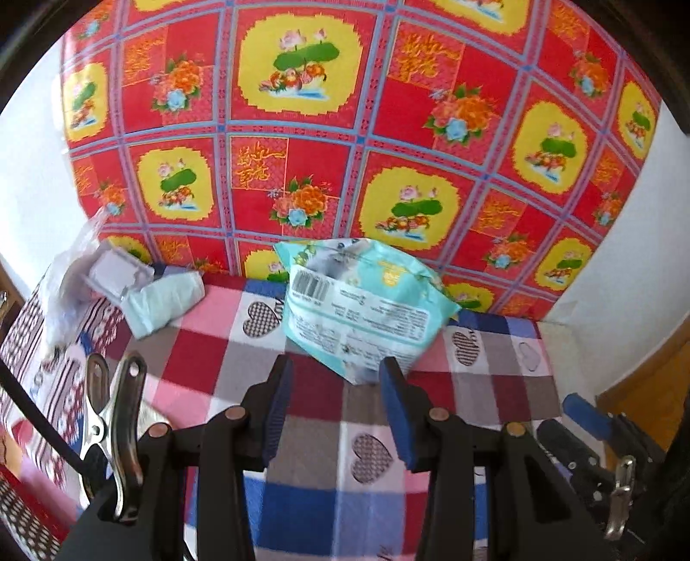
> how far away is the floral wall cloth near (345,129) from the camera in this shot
0.224m
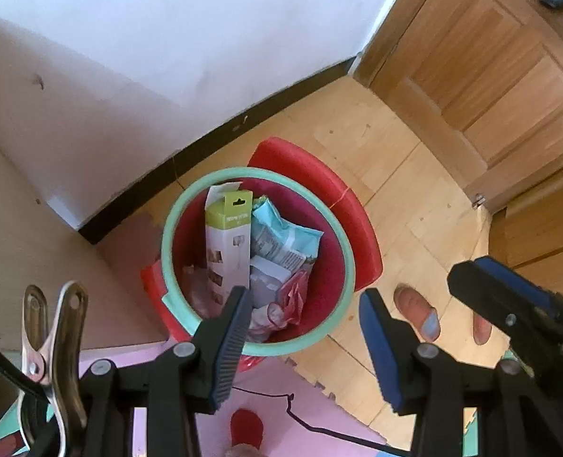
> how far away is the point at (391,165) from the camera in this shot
1.156m
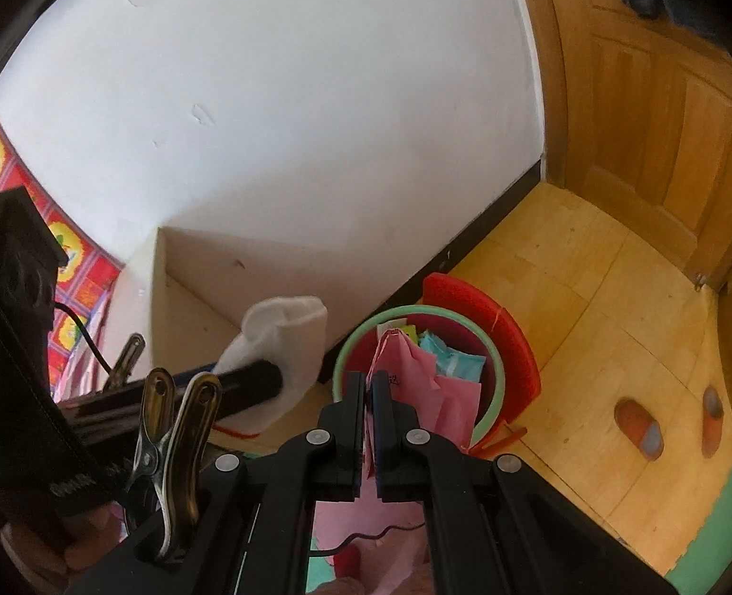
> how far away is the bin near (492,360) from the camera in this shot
0.383m
